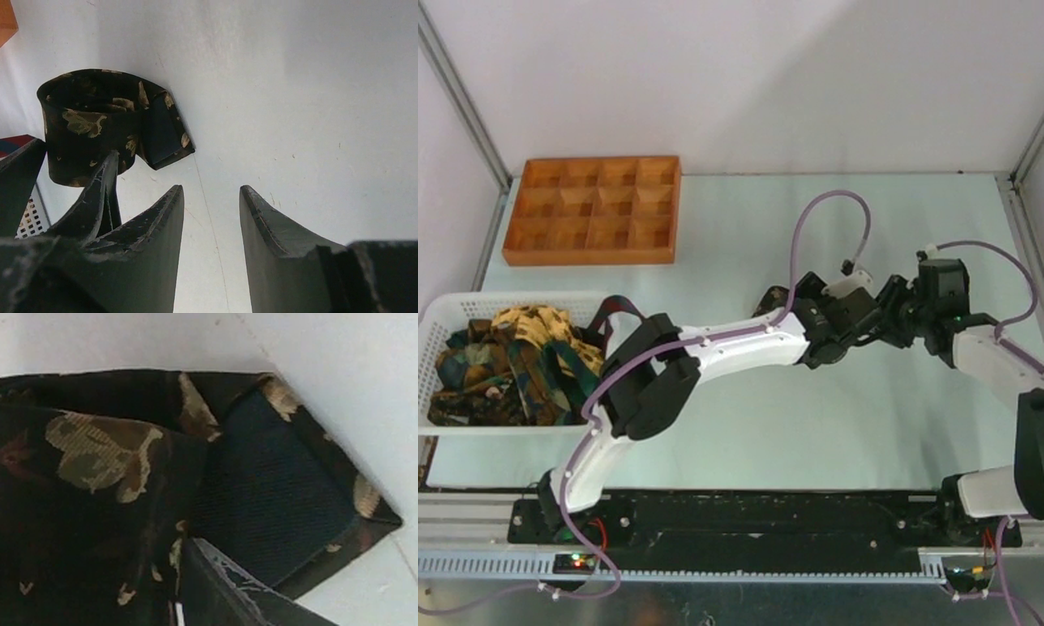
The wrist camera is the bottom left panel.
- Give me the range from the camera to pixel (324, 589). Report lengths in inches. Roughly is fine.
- 8 in
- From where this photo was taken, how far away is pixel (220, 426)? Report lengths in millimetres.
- 195 mm
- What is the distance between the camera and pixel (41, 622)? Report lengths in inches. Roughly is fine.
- 5 in
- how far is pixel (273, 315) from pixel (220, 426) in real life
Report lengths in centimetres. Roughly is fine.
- 4 cm
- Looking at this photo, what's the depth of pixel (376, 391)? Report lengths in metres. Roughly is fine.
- 0.18 m
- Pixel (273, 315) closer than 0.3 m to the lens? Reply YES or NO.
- YES
